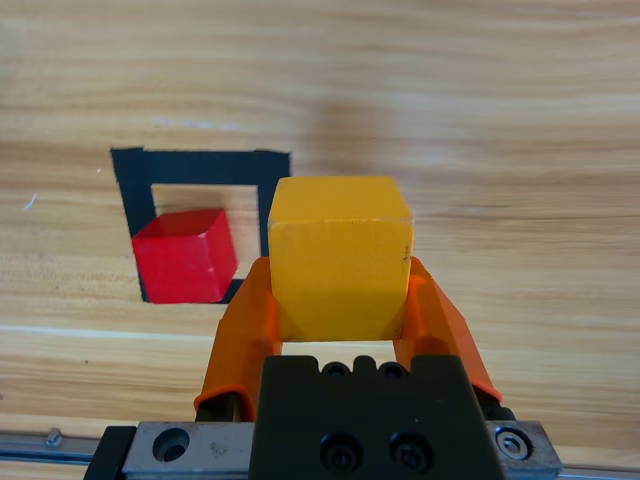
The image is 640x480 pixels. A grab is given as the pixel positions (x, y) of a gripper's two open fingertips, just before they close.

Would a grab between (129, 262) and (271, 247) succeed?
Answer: Yes

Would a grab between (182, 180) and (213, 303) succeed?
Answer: Yes

